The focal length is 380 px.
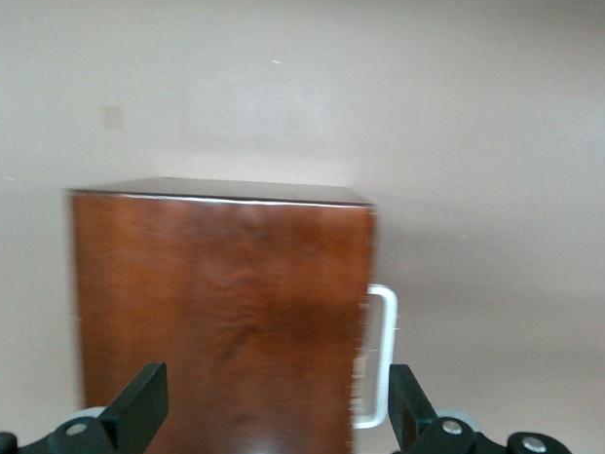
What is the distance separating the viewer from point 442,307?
560 mm

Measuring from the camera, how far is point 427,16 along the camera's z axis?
0.49 metres

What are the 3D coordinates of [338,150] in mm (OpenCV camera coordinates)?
(49, -104, 516)

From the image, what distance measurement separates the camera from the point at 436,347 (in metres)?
0.57

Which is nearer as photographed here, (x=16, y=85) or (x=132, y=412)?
(x=132, y=412)

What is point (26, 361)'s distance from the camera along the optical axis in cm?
56.0

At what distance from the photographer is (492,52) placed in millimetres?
497

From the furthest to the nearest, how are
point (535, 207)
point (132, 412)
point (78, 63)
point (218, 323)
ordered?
point (535, 207) → point (78, 63) → point (218, 323) → point (132, 412)

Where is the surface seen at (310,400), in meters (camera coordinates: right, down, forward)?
(0.007, 0.164, 0.352)

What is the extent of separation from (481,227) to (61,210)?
1.946 feet

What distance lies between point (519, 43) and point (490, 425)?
1.867 ft

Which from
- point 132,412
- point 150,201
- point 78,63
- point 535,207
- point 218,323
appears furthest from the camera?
point 535,207

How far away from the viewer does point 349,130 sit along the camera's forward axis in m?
0.51

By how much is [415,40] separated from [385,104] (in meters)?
0.09

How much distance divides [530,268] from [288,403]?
415 millimetres

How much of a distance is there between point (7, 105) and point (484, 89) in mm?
636

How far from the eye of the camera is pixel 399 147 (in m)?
0.52

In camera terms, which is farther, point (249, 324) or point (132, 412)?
point (249, 324)

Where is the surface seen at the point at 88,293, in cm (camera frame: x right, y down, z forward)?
(-18.7, 5.8, 32.6)

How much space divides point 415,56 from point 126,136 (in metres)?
0.40

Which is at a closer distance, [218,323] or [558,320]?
[218,323]

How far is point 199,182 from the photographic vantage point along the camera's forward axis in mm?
477

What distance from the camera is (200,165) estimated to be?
0.52 meters
